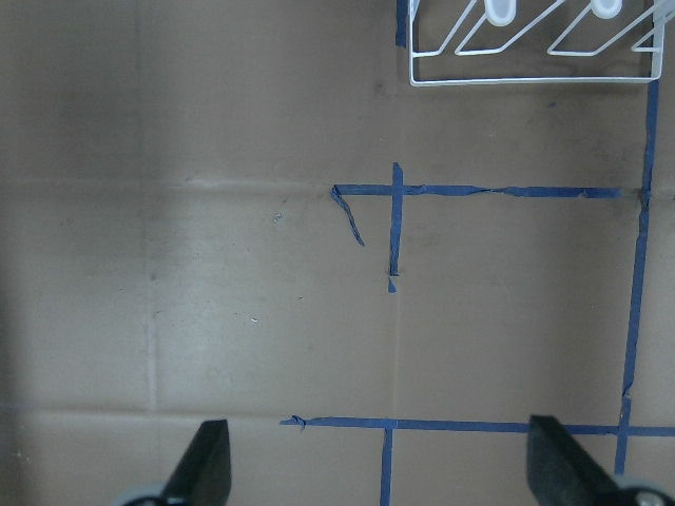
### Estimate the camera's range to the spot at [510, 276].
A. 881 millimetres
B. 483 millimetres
B

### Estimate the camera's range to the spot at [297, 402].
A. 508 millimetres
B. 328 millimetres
A

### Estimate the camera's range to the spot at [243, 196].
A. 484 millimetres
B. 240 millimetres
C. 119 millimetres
A

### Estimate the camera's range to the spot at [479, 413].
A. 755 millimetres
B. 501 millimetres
B

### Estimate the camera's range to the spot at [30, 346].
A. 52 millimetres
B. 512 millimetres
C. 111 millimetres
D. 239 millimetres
B

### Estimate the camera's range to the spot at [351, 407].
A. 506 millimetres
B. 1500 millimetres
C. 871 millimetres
A

